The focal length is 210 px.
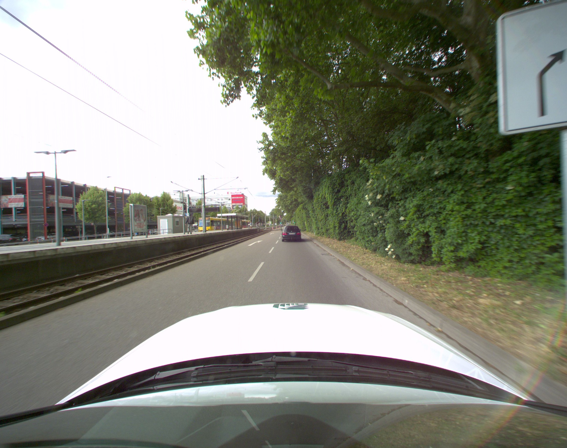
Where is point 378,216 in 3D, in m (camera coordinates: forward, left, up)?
(7.15, -3.08, 0.21)

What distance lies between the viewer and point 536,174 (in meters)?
4.42

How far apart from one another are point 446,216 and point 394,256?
2.15 m

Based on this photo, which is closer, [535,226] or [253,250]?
[535,226]

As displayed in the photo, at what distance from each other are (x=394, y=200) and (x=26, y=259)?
39.0 feet

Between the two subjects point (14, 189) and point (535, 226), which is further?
point (14, 189)

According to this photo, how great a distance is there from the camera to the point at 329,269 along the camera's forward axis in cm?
713

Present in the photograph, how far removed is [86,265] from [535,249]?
47.3 feet

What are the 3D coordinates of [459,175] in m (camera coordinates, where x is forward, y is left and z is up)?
(5.25, -4.25, 1.16)

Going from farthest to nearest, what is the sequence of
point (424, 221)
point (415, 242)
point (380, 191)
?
1. point (380, 191)
2. point (415, 242)
3. point (424, 221)

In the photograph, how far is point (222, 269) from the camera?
7.36 meters

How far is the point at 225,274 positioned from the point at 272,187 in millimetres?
29136

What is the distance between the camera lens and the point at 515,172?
455cm

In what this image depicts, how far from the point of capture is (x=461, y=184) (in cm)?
530

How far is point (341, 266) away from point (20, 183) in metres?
59.2

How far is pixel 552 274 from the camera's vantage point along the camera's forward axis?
4.16m

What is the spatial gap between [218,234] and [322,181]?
13.1m

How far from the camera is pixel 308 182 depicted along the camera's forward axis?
69.1ft

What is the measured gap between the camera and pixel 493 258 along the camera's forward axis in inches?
190

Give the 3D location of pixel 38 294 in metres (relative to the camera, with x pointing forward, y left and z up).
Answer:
(5.76, 6.77, -1.93)

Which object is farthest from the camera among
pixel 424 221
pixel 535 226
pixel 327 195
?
pixel 327 195

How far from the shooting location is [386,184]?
6694 mm

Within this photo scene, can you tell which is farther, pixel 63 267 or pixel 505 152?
pixel 63 267
